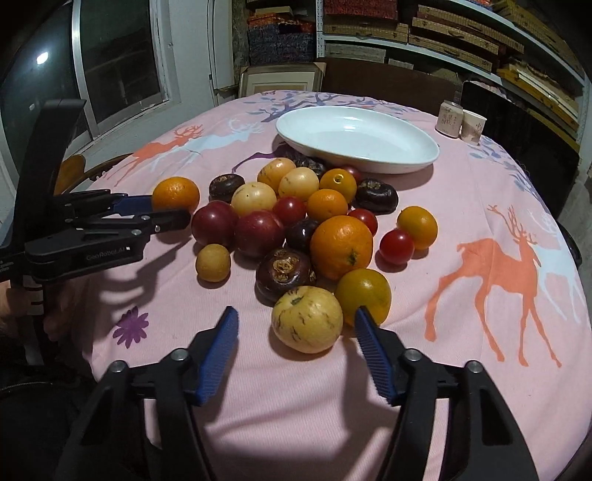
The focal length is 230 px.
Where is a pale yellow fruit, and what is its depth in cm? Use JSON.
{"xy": [307, 316], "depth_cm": 11.0}
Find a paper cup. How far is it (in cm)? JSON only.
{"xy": [469, 119], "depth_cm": 36.9}
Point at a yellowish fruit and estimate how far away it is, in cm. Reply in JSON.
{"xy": [360, 288], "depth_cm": 12.6}
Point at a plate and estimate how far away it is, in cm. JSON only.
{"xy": [370, 141], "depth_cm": 33.5}
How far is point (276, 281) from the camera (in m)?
0.15
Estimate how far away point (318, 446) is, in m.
0.09
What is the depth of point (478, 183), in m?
0.27
